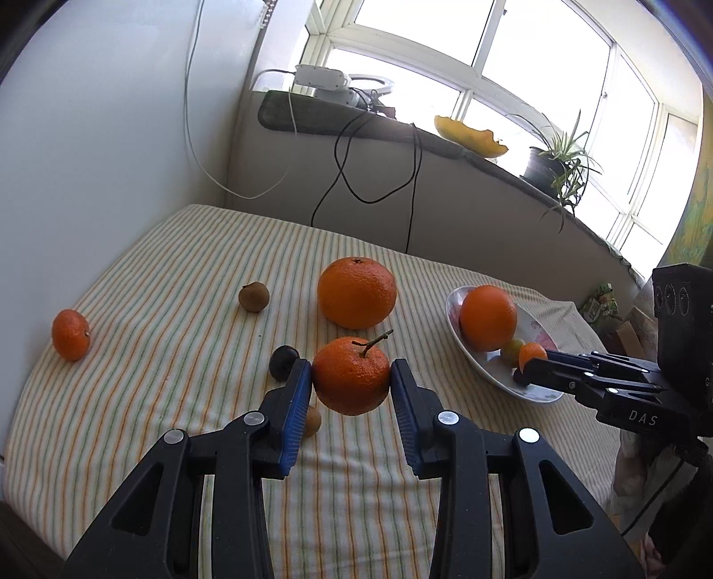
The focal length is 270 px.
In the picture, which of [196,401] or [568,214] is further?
[568,214]

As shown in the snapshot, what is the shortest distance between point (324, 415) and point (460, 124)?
1.923 ft

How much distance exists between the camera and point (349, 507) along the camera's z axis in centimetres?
12.5

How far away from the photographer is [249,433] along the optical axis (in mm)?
68

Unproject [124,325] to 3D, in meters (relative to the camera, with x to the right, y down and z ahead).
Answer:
(-0.187, 0.024, 0.168)

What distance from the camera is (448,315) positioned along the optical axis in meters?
0.256

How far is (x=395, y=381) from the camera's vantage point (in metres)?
0.106

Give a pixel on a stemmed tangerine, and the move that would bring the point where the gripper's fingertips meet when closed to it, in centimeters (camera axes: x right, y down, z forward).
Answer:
(352, 377), offset (0.1, -0.2, -2.2)

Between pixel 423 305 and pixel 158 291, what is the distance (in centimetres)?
28.6

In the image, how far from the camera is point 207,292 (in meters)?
0.231

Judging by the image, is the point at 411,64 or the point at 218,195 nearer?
the point at 218,195

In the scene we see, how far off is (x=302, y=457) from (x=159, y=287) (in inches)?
7.83

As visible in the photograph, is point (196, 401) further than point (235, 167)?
No

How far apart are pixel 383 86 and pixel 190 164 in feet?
2.316

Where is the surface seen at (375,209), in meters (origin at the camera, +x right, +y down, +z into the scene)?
(0.052, -0.182, 0.557)

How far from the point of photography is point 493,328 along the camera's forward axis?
0.782ft

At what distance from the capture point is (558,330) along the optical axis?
0.386 meters

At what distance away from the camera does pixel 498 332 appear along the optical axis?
0.779ft
